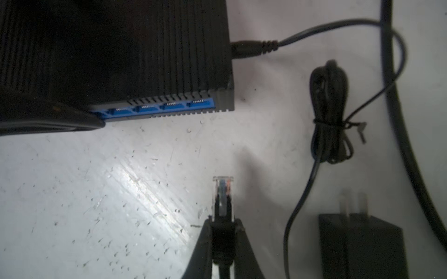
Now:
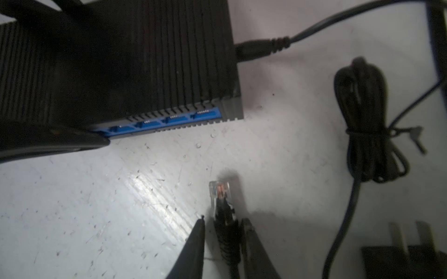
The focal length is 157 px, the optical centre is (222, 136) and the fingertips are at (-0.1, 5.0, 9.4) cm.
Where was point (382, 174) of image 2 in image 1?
[334, 157]
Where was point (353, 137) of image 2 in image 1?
[318, 126]
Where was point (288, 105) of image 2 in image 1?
[268, 99]
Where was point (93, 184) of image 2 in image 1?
[90, 161]
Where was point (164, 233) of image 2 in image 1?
[156, 205]
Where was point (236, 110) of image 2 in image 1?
[229, 101]
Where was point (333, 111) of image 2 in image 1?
[304, 106]
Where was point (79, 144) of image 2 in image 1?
[77, 123]
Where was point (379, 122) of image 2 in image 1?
[338, 116]
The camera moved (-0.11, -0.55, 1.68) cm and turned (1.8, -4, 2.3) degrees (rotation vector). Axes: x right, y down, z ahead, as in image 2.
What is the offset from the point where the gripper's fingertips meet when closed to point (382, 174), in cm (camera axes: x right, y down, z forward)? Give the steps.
In image 1: (334, 157)
Lens distortion: small
With the camera's turn undone = (334, 157) rotated by (-1.8, 4, -2.3) degrees = (353, 158)
Parallax in x = 353 − 382 = -29 px
Pixels from centre = 353 − 222 = 131 px
Depth = (focal length × move right − pixels from centre × move ahead) / parallax = (157 × (-0.11) − 131 × 1.68) / (-29) = (-17.27 − 220.08) / (-29) = -237.35 / (-29) = 8.2 cm
Right of the camera ≈ 8.4 cm
Down from the camera ≈ 1.8 cm
Offset = (right, down, depth) − fingertips = (8.4, 1.8, 8.2) − (-0.1, 5.0, 9.4) = (8.5, -3.2, -1.2) cm
If I closed now, would that point be between the fingertips? no
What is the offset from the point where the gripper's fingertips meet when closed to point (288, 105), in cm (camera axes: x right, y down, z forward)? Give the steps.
In image 1: (268, 99)
Lens distortion: small
With the camera's turn undone = (268, 99) rotated by (-1.8, 4, -2.3) degrees = (278, 101)
Parallax in x = 278 − 288 = -10 px
Pixels from centre = 278 − 222 = 56 px
Depth = (focal length × move right − pixels from centre × move ahead) / parallax = (157 × (-0.11) − 56 × 1.68) / (-10) = (-17.27 − 94.08) / (-10) = -111.35 / (-10) = 11.1 cm
Right of the camera = (x − centre x) × depth / focal length = (288 − 222) × 11.1 / 157 = 4.7 cm
Down from the camera = (y − centre y) × depth / focal length = (105 − 136) × 11.1 / 157 = -2.2 cm
Offset = (right, down, depth) − fingertips = (4.7, -2.2, 11.1) − (-0.1, 5.0, 9.4) = (4.8, -7.2, 1.7) cm
If I closed now, would that point be between the fingertips? no
